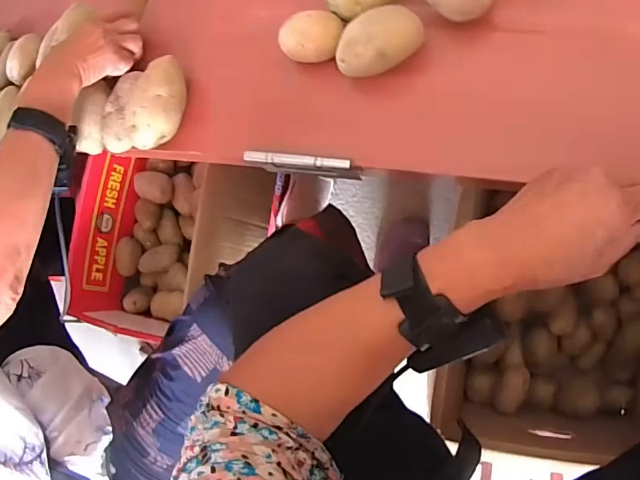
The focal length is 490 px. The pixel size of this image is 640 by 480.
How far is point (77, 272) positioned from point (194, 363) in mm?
432

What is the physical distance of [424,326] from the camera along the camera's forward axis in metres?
0.29

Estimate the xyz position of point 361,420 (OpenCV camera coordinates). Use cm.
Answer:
(3.4, 17.6, 46.1)

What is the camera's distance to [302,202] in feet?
2.72

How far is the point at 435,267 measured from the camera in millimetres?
295

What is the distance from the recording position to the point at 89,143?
512mm

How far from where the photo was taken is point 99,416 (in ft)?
1.82

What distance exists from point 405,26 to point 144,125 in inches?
10.18

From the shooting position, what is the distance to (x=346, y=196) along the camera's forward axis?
33.63 inches

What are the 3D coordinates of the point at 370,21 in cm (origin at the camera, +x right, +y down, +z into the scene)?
(3.5, -18.0, 38.0)

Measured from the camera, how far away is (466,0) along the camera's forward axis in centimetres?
35.2

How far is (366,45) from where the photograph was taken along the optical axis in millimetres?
378

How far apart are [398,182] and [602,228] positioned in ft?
1.81

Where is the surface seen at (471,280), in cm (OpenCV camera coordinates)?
(9.0, 2.5, 28.5)

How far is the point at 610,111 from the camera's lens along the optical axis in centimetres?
33.4

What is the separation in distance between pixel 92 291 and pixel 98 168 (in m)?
0.21
